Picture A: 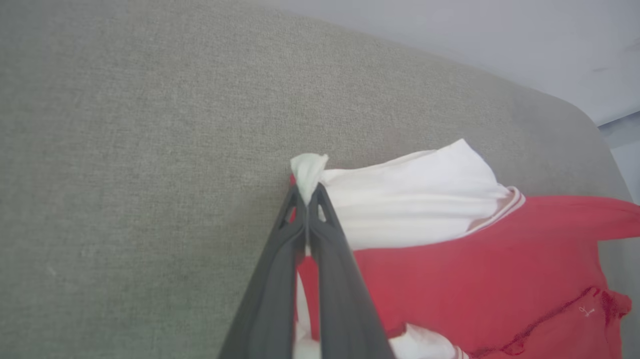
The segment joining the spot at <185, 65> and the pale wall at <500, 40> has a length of 62 cm.
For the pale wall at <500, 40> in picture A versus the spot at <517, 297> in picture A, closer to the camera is the spot at <517, 297> in picture A.
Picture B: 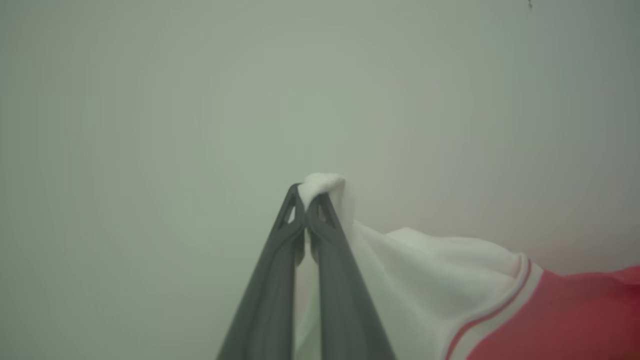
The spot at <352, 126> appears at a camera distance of 28 cm.
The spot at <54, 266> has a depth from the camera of 24 cm.
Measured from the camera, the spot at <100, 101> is 25 cm away.
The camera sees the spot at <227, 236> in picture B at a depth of 23 cm.
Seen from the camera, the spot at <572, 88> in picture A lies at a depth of 66 cm.
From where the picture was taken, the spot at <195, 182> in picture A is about 18 cm away.
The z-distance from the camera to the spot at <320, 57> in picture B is 28 cm.
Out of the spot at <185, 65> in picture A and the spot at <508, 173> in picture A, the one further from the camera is the spot at <508, 173> in picture A.
